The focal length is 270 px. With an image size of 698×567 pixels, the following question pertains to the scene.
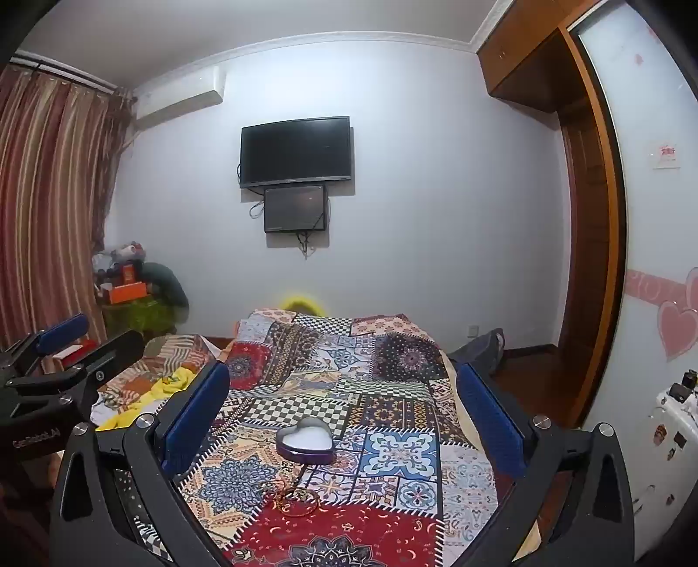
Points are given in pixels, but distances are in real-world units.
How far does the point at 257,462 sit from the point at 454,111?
2.10m

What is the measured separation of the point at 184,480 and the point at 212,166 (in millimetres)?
1914

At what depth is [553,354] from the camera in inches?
66.59

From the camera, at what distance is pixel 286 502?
11.04 inches

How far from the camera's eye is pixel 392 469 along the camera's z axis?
0.35 m

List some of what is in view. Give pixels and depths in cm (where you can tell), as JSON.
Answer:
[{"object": "heart tin", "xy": [306, 441], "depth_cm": 40.5}, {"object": "bracelets", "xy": [297, 497]}]

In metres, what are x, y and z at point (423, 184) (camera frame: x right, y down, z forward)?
(0.537, -0.668, 1.589)

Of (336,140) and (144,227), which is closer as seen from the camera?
(336,140)

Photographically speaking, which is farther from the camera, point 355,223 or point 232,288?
point 232,288

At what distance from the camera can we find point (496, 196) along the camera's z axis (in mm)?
1560

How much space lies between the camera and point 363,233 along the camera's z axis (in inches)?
66.06

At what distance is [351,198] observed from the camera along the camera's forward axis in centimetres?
163.9

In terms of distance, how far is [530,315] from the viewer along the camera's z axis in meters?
1.71

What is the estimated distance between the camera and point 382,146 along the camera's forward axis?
1557mm

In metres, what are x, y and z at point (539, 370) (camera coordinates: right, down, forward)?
(1.495, 0.618, 1.544)

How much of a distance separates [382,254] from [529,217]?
45.88 inches

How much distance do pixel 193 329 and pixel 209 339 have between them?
0.84 metres
